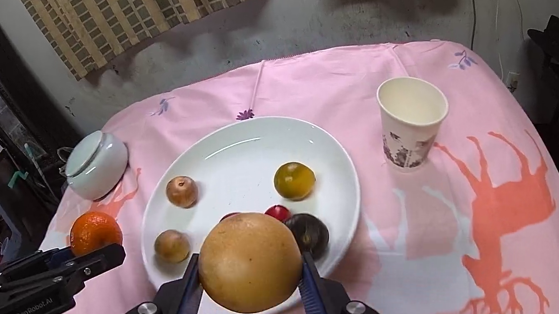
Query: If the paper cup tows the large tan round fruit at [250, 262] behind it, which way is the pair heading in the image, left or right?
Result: Right.
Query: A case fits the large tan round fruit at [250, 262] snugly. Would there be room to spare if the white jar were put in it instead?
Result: No.
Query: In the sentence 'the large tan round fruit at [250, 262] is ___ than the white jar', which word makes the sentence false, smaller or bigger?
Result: Bigger.
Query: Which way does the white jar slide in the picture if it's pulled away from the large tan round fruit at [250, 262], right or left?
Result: Left.
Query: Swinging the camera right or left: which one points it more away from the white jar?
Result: Right.
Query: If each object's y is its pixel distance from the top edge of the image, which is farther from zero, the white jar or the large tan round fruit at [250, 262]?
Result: The large tan round fruit.
